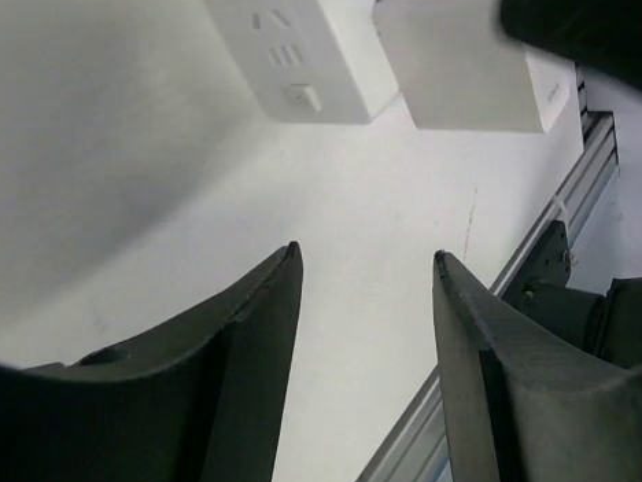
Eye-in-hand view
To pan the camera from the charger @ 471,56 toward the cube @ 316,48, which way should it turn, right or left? left
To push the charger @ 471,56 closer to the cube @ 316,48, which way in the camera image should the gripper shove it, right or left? left
